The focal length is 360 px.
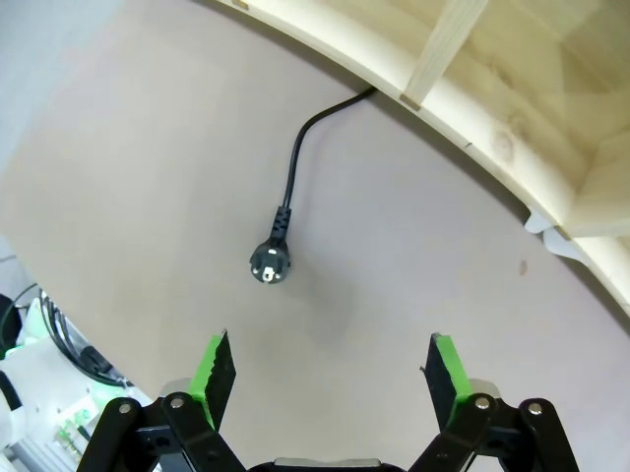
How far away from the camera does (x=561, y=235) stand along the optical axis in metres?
0.297

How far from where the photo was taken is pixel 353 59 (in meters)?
0.276

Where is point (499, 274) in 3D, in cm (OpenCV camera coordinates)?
(19.2, 3.2, 33.8)

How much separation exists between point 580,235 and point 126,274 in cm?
45.4

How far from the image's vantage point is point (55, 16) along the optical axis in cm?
36.1

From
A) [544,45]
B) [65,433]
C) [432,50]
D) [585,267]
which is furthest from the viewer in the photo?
[65,433]

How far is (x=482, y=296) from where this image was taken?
33.8 cm

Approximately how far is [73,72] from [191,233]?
294 millimetres

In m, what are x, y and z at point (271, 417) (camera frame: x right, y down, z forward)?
(-0.046, 0.179, 0.338)

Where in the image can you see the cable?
[291, 176]

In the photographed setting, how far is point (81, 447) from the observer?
425 mm

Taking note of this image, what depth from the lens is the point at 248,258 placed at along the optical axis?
0.344m

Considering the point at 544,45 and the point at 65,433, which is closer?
the point at 544,45

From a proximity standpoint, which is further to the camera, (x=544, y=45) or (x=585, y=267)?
(x=585, y=267)

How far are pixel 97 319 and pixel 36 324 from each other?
0.278 m

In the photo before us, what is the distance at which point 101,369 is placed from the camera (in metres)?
0.457

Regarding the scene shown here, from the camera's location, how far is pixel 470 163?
0.342 metres

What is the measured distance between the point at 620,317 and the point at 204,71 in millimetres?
593
